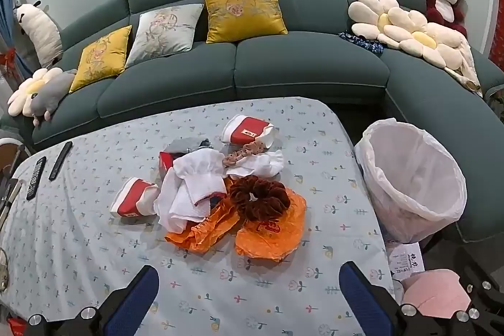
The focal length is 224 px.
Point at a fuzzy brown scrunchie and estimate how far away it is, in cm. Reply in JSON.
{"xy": [259, 196], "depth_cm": 32.8}
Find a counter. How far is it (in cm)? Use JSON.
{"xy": [83, 239], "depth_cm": 35.7}
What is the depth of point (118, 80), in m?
0.913
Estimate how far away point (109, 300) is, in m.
0.075
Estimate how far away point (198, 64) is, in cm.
83.1
